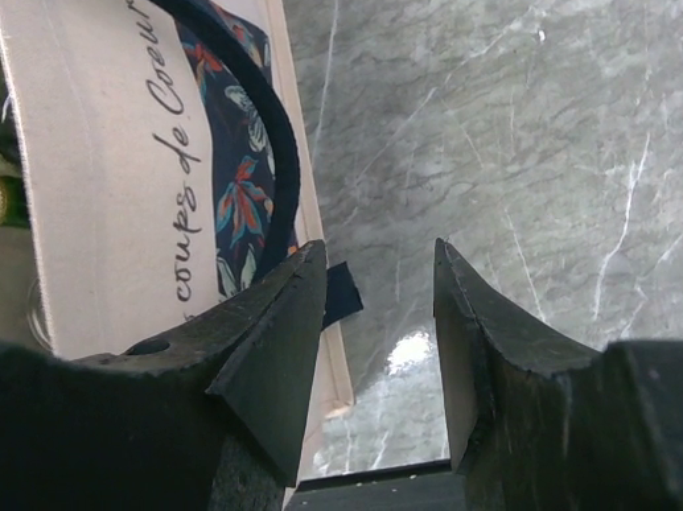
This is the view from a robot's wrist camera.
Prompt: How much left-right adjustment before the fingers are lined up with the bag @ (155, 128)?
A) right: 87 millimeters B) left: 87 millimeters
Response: B)

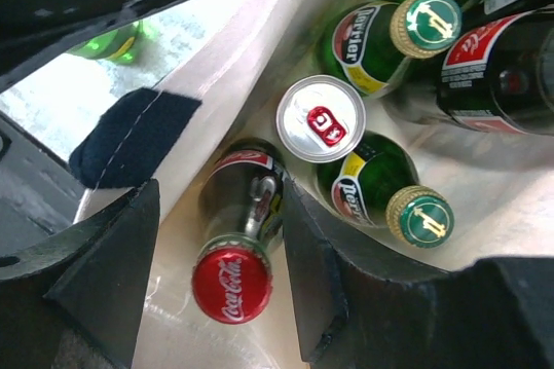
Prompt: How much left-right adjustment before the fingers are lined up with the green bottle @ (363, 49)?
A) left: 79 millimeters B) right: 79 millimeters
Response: B)

